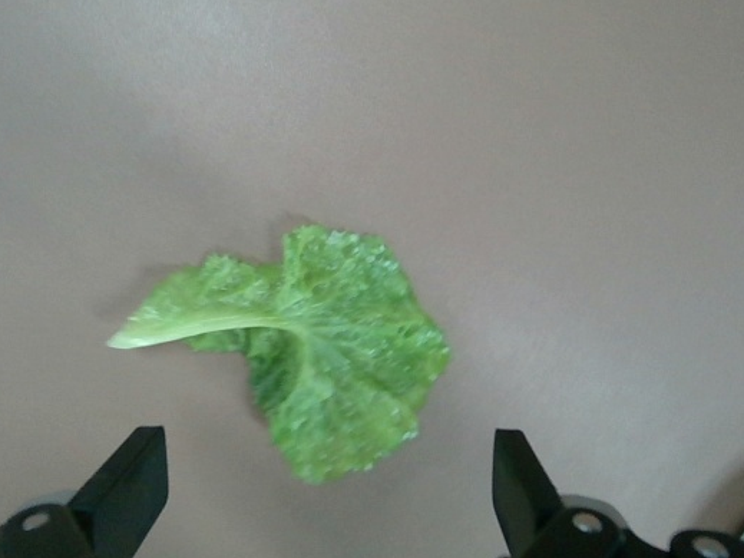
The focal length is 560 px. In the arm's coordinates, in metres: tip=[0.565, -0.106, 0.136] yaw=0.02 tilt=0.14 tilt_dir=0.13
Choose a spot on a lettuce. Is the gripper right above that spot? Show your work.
Lettuce: pixel (339, 343)
Spot straight below the gripper: (310, 350)
Gap right in the picture ≈ 0.015 m
Gap up in the picture ≈ 0.003 m
Picture right, in the arm's axes = (cos(yaw), sin(yaw)) = (cos(0.02), sin(0.02)) = (1.000, 0.020)
Picture up, in the arm's axes = (-sin(yaw), cos(yaw)) = (-0.020, 1.000)
Move = gap right × picture right + gap up × picture up = 0.015 × (1.000, 0.020) + 0.003 × (-0.020, 1.000) = (0.015, 0.003) m
New position = tip + move = (0.565, -0.106) + (0.015, 0.003) = (0.580, -0.103) m
Distance to move = √(0.015² + 0.003²) = 0.015 m
Lined up (within 0.02 m)? 0.015 < 0.02, so yes
